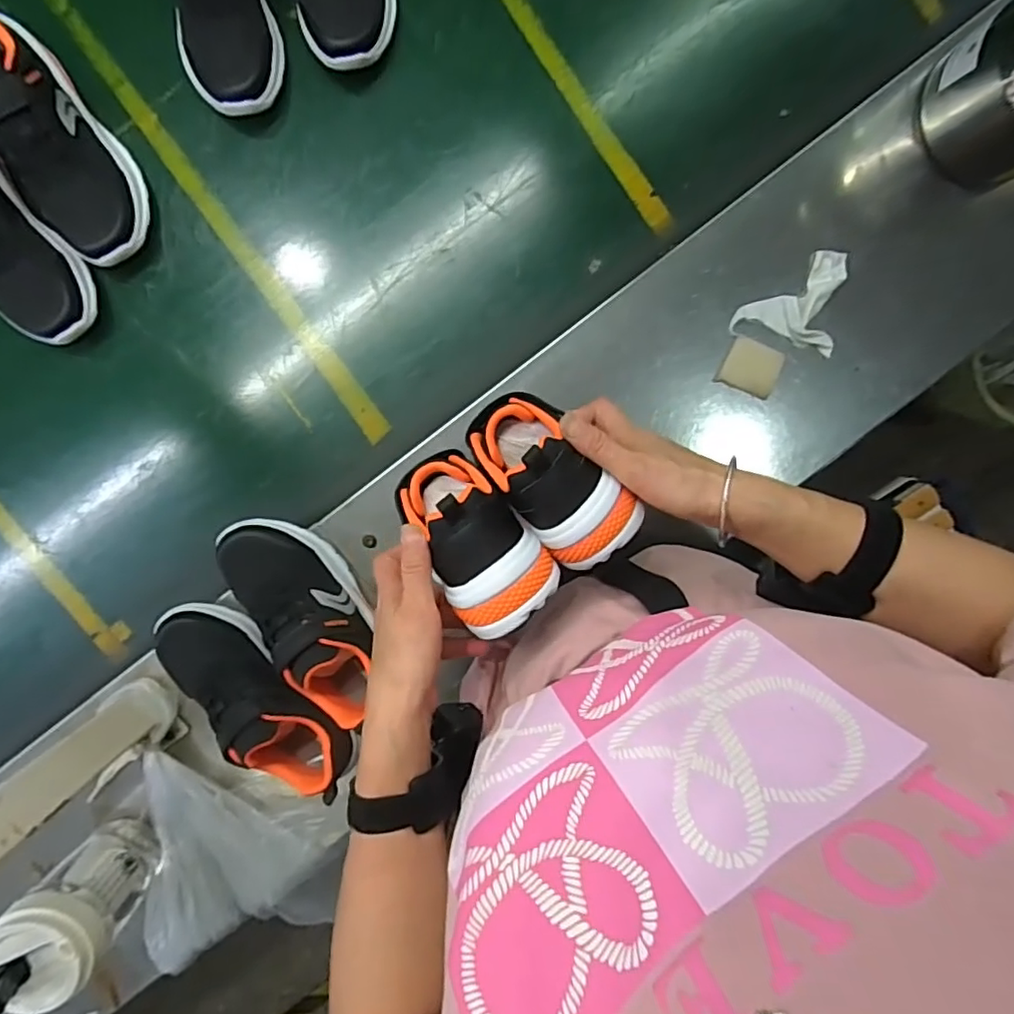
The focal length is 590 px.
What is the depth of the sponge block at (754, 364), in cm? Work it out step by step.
Endpoints: (725, 356), (778, 378)
Physical size ≈ 5.7 cm
Size in pixels = sqrt((778 - 725)^2 + (378 - 356)^2) = 57 px
Depth = focal length * physical size / size in pixels = 590 * 5.7 / 57 = 59.0 cm
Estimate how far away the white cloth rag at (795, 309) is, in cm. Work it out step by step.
Endpoints: (823, 250), (797, 348)
Physical size ≈ 9.9 cm
Size in pixels = sqrt((823 - 797)^2 + (348 - 250)^2) = 101 px
Depth = focal length * physical size / size in pixels = 590 * 9.9 / 101 = 57.8 cm
